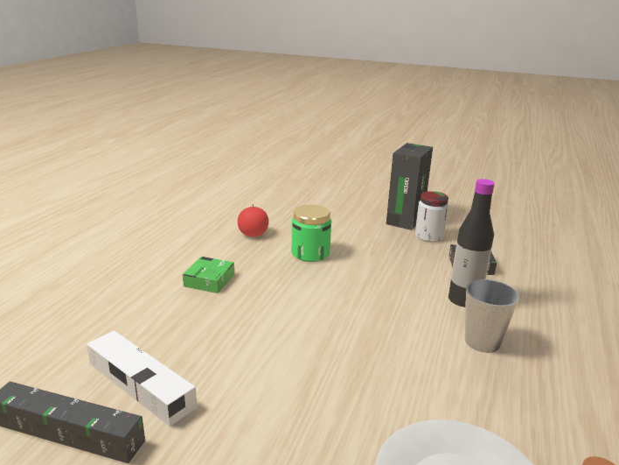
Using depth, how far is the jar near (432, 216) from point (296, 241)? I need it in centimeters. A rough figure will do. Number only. 31
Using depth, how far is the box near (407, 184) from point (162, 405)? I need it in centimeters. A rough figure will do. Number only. 76
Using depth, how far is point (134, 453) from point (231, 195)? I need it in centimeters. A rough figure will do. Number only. 87
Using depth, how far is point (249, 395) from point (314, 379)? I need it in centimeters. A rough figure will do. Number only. 10
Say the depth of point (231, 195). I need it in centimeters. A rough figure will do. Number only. 147
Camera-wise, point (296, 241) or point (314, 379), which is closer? point (314, 379)
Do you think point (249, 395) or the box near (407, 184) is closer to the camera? point (249, 395)
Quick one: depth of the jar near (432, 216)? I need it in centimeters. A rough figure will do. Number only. 122
